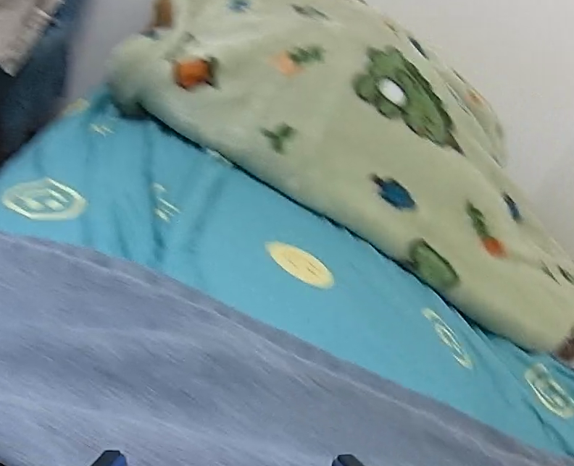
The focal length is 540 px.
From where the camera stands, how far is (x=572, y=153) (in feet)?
4.375

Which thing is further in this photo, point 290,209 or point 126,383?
point 290,209

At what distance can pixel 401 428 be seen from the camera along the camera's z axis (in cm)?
38.1

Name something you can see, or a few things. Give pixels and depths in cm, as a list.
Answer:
- turquoise bed sheet (218, 234): 51.6 cm
- green patterned blanket (363, 133): 71.3 cm

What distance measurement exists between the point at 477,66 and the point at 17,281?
1.253 metres

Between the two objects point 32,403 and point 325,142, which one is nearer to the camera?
point 32,403

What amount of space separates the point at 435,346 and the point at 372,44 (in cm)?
50.2

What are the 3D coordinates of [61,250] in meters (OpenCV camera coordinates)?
(-0.155, 0.008, 0.351)

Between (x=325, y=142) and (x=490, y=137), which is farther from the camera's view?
(x=490, y=137)

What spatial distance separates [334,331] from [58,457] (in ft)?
0.995

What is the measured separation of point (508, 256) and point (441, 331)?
8.89 inches

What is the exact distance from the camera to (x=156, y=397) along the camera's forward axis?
11.20 inches

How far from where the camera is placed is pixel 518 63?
127.5 centimetres

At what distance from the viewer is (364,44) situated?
0.805m

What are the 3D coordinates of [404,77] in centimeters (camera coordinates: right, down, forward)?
(18.4, -24.6, 80.7)

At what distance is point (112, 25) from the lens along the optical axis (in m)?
1.178

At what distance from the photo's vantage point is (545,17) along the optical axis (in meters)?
1.220

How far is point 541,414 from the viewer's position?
543 mm
